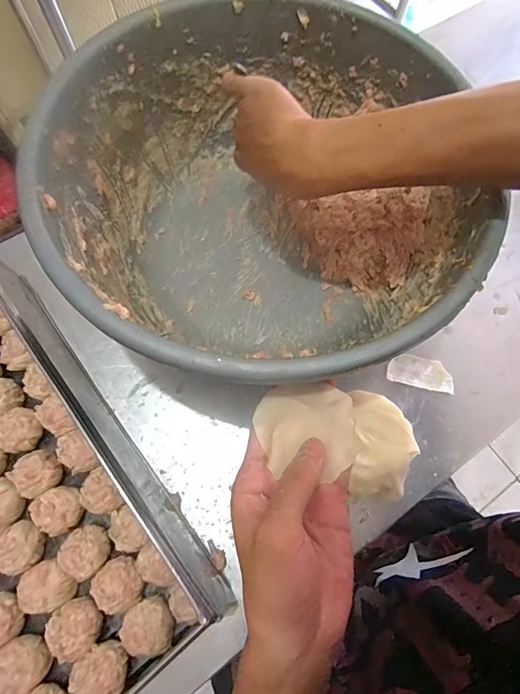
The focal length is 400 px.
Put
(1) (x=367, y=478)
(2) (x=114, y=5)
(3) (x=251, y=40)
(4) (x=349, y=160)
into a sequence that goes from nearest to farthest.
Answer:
(4) (x=349, y=160)
(1) (x=367, y=478)
(3) (x=251, y=40)
(2) (x=114, y=5)

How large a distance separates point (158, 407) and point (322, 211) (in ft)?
0.891

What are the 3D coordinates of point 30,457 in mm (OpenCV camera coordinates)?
(-207, 100, 363)

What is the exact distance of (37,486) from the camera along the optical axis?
1.154 feet

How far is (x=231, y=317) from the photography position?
440 mm

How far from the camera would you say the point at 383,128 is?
275mm

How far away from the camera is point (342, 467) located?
25.5 cm

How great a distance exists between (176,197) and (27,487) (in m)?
0.345

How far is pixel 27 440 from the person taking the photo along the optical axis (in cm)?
37.7

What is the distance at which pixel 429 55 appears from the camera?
34.4 cm

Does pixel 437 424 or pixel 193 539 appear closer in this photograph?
pixel 193 539

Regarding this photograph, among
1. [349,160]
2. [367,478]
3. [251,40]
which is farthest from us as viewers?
[251,40]

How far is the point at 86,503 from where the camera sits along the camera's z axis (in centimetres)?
34.9

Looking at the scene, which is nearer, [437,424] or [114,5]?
[437,424]

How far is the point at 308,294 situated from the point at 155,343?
0.233m

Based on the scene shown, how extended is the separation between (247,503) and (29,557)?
0.734 feet

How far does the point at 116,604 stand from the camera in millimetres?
324

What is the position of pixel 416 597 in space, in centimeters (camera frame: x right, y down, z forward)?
(12.5, 19.9, 31.3)

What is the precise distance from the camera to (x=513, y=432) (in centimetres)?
41.4

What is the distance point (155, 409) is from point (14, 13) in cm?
133.9

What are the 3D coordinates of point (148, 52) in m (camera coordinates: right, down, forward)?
(-0.104, -0.277, 0.374)

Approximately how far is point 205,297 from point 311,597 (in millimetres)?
313
